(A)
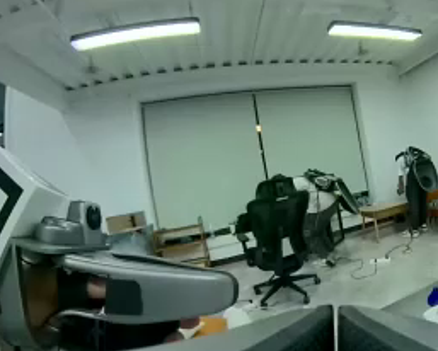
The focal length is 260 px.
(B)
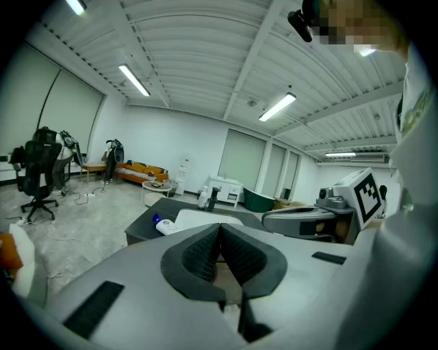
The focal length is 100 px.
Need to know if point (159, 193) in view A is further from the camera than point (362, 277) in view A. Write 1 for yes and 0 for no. 1
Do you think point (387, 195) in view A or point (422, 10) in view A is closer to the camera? Point (422, 10) in view A is in front.
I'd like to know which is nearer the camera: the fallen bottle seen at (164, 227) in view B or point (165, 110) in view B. Should be the fallen bottle seen at (164, 227) in view B.
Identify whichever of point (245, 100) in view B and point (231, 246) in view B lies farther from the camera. My answer is point (245, 100) in view B.
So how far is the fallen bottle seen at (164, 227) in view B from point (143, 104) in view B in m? It's about 4.51 m.
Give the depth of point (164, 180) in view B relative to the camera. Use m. Roughly 2.81 m from the viewpoint.
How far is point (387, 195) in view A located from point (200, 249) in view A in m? Estimated: 3.20 m.
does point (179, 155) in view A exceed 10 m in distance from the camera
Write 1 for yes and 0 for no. 0
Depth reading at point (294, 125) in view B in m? 2.50 m, roughly.
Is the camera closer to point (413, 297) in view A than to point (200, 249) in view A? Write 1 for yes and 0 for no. 1
